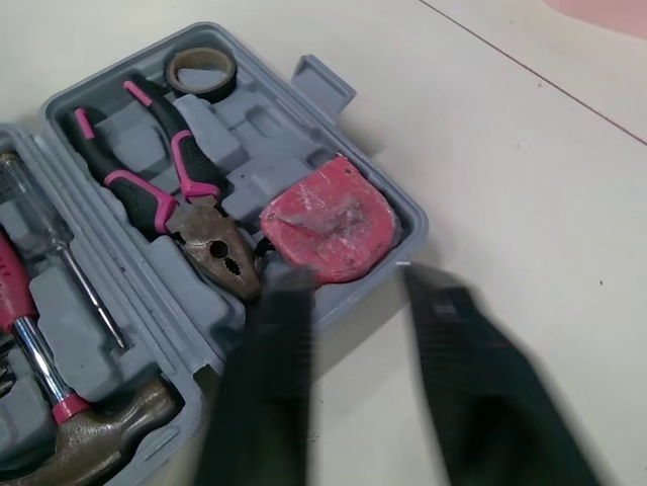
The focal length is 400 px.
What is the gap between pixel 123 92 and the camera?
236 mm

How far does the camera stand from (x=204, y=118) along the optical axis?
222mm

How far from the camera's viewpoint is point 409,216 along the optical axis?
191mm

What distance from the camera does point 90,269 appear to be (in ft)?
0.618

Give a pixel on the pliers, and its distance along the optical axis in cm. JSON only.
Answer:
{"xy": [209, 237], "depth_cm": 18.9}

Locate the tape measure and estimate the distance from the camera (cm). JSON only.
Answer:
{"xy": [330, 228], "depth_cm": 18.7}

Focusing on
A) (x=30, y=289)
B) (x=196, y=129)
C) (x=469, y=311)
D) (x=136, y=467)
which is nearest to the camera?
(x=469, y=311)

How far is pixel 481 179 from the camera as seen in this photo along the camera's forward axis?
215 millimetres

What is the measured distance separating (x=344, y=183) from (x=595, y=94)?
0.184m

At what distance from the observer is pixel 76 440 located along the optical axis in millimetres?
152

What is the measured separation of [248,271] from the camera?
0.595ft

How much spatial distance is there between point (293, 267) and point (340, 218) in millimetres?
32

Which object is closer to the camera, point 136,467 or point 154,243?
point 136,467

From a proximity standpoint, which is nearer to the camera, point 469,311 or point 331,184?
point 469,311

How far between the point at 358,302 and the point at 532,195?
0.115m

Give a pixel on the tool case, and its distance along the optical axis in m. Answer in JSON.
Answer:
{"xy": [273, 131], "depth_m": 0.226}

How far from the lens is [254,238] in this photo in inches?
7.76

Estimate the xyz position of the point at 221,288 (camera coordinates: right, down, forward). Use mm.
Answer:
(-48, 21, 180)

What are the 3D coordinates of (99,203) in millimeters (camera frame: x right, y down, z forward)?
(-116, -20, 200)

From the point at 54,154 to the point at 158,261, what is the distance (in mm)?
95

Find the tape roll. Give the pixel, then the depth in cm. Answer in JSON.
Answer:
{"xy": [201, 69], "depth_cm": 24.5}
